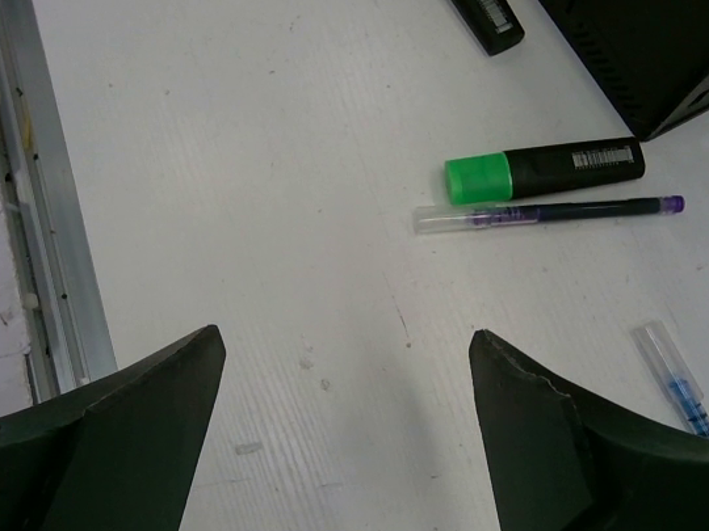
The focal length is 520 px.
Checking: how far is the blue pen from my camera right now?
Options: 0.521 meters | 0.259 meters | 0.367 meters
Answer: 0.259 meters
Where along the depth axis is the green cap, counting from the camera?
Options: 0.175 meters | 0.272 meters | 0.113 meters | 0.073 meters
Answer: 0.272 meters
How far is the green highlighter laterally from where the fingertips are?
Options: 0.086 meters to the right | 0.086 meters to the left
Answer: 0.086 meters to the right
What is the forward (approach-axis) distance from the jaw tips to the green highlighter?
Options: 0.079 meters | 0.136 meters | 0.237 meters
Answer: 0.136 meters
From the wrist camera, does the green cap show up left or right of the gripper?
Options: left | right
Answer: right
Give me the side offset to the blue pen, measured from the fingertips.
Options: 0.160 meters to the right | 0.160 meters to the left
Answer: 0.160 meters to the right
